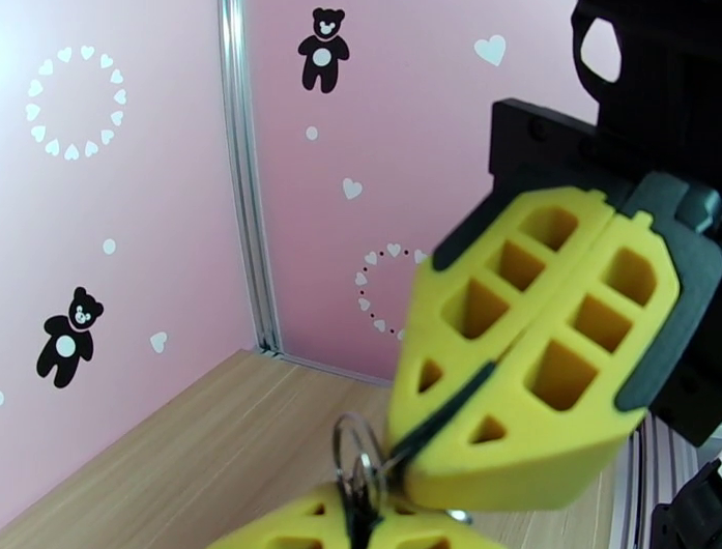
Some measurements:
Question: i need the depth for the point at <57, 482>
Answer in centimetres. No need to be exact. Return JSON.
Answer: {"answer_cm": 47}

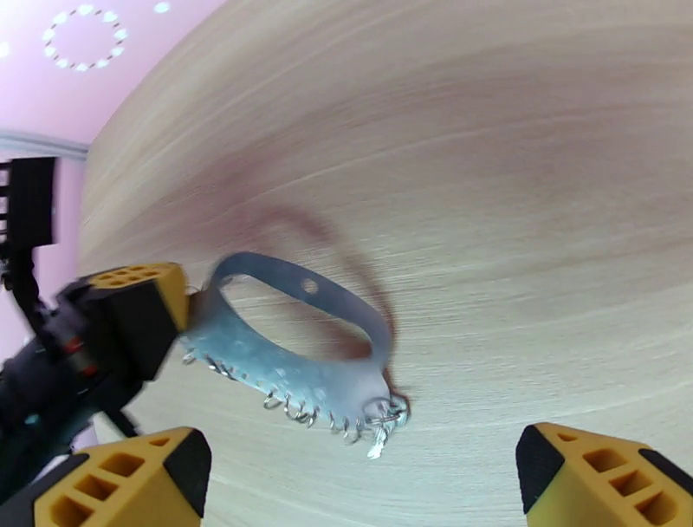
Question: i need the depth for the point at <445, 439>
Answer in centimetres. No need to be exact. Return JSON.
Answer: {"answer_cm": 21}

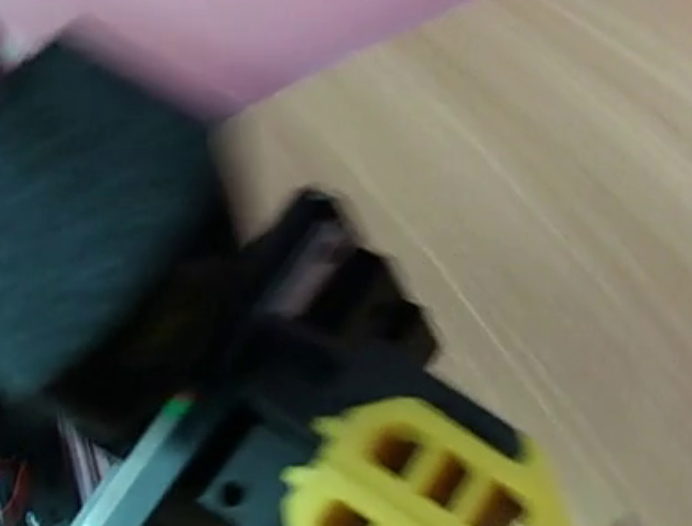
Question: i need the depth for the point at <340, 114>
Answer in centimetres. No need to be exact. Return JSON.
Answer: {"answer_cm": 71}

